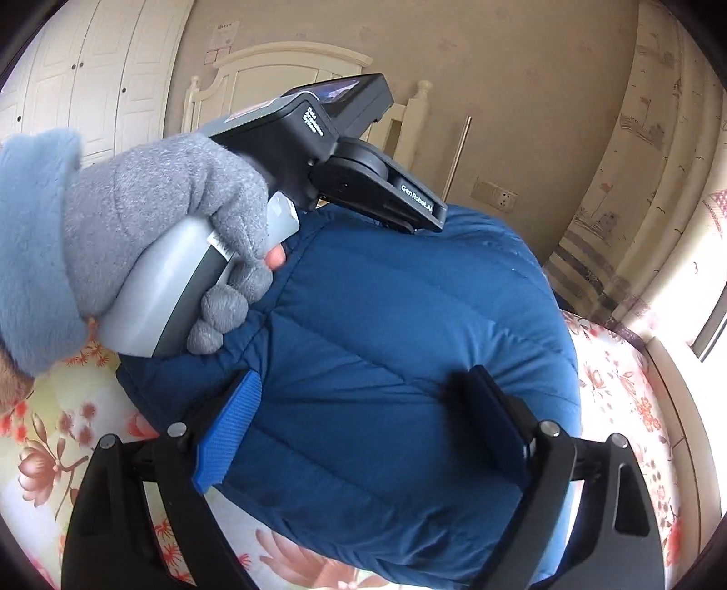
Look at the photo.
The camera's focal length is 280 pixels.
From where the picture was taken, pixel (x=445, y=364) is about 0.109m away.
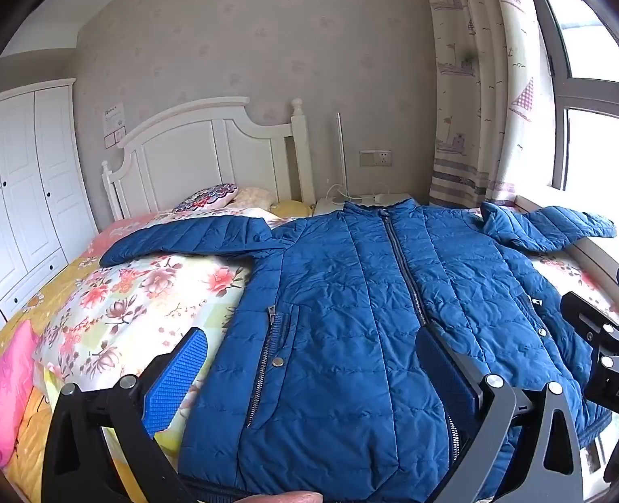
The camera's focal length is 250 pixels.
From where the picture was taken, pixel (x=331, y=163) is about 1.254m away.
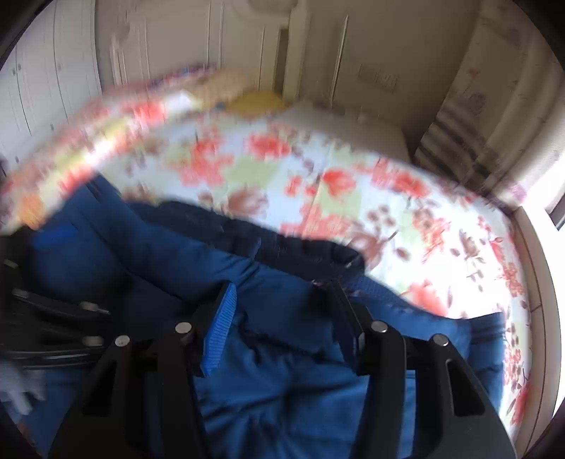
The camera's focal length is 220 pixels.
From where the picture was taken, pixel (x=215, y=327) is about 0.081m away.
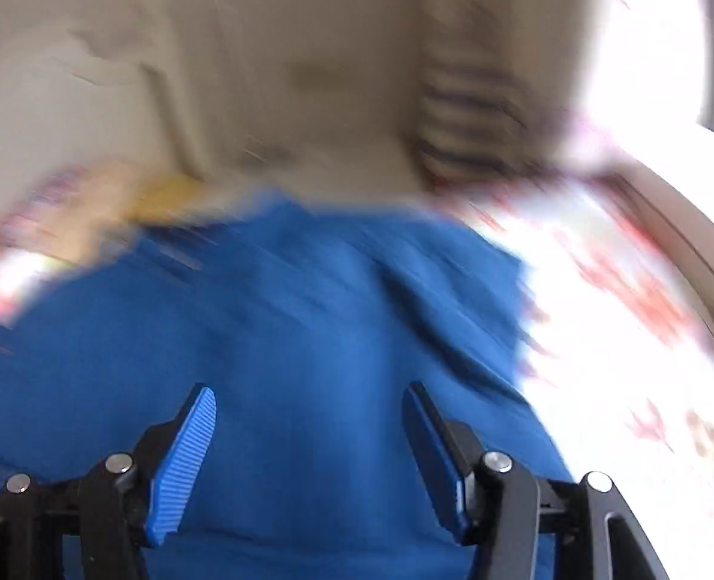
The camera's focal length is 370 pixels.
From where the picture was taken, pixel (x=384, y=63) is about 0.838m away.
